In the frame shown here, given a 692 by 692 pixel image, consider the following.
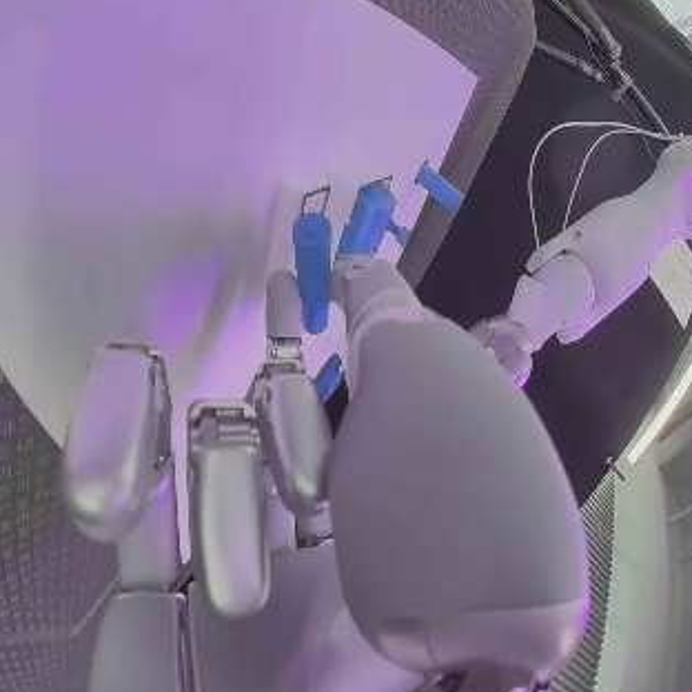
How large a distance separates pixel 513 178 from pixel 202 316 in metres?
0.83

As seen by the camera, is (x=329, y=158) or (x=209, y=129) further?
(x=329, y=158)

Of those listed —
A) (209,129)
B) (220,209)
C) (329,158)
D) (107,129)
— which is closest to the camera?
(107,129)

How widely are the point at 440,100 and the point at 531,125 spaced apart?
24.06 inches

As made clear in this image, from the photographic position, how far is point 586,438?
0.90 m

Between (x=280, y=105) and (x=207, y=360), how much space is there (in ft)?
0.32

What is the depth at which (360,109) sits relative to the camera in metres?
0.14

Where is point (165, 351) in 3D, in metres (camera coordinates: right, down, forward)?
(-0.072, 0.001, 0.108)

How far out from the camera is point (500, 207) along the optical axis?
2.450ft

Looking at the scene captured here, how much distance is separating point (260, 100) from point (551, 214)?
2.765 feet

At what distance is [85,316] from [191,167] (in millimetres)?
47

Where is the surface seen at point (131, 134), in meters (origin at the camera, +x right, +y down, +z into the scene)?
(-0.052, -0.043, 0.057)

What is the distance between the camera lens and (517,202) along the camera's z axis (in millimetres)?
711

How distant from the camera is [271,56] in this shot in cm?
7.8

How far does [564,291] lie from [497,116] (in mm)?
352

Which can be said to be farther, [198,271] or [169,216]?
[198,271]

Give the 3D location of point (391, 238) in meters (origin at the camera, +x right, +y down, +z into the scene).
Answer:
(0.045, -0.086, 0.292)

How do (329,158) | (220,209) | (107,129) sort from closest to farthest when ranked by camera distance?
(107,129) < (220,209) < (329,158)

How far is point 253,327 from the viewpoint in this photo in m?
0.16

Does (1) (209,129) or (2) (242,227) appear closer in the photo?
(1) (209,129)

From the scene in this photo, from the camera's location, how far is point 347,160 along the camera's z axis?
152 mm

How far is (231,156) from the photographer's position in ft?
0.29

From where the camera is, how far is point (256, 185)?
10.6 cm
